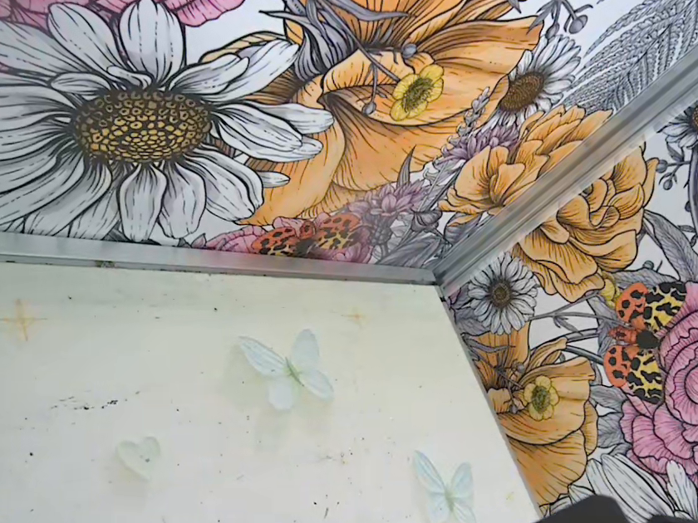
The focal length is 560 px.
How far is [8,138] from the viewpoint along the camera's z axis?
444 mm

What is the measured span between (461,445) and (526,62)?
434mm

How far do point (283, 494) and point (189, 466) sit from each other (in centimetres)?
9.3

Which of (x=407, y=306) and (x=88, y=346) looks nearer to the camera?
(x=88, y=346)

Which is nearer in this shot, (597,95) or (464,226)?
(597,95)

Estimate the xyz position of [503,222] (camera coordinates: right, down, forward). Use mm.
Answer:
(244, -54, 866)

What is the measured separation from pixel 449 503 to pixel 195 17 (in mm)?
531

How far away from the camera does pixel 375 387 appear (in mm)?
667

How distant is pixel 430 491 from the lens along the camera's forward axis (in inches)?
24.71

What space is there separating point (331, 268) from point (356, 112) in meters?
0.256

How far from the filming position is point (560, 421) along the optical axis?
80.3cm

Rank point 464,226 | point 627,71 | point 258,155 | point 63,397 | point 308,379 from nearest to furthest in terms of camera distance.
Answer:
point 63,397 → point 258,155 → point 308,379 → point 627,71 → point 464,226

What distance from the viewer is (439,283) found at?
943mm

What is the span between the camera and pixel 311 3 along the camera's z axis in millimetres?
448

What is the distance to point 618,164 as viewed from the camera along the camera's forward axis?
77.1 centimetres

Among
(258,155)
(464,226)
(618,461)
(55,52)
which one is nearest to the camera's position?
(55,52)

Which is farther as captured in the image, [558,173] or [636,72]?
[558,173]

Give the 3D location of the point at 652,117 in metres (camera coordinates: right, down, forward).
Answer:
(0.403, -0.175, 0.734)

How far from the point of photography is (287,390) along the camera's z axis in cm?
58.4

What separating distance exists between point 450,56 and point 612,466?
56.4 cm

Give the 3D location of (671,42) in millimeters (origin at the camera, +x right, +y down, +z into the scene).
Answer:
(383, -238, 663)

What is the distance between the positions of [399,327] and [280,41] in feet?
1.334

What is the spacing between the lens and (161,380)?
50.3cm
